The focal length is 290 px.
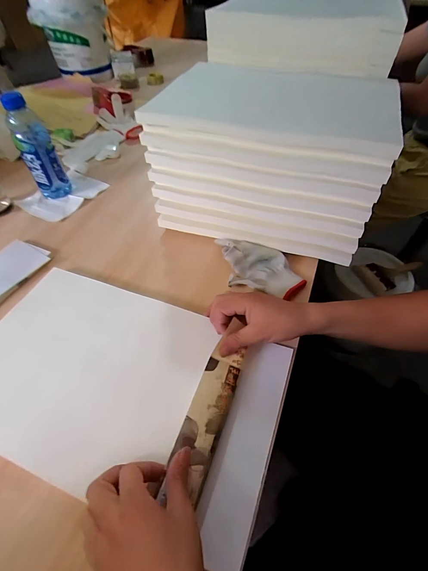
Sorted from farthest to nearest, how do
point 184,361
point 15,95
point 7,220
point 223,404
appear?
1. point 7,220
2. point 15,95
3. point 184,361
4. point 223,404

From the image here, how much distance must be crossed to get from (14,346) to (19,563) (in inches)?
9.74

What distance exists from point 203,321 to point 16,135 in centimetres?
53.3

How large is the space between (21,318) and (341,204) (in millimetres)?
528

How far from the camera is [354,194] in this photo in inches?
16.60

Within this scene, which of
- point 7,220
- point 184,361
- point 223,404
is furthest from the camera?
point 7,220

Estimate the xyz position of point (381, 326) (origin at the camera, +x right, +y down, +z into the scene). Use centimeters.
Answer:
(22.5, 5.5, 38.6)

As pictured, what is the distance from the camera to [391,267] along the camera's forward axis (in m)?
0.96

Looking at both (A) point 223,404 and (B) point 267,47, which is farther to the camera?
(B) point 267,47

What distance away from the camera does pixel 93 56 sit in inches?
44.55

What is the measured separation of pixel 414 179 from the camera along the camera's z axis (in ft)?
3.05

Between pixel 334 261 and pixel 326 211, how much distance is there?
0.328 ft

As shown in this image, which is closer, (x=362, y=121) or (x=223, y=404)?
(x=223, y=404)

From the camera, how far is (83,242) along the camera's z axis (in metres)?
0.60

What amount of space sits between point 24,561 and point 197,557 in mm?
197

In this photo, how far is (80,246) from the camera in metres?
0.59

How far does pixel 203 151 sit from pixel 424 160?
0.84m

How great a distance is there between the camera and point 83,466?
335mm

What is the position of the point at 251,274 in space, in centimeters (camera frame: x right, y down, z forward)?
(6.7, -1.9, 51.4)

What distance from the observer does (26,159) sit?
1.992 ft

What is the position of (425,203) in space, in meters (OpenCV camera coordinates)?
(0.707, -0.273, 0.961)

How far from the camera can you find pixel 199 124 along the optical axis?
423 mm
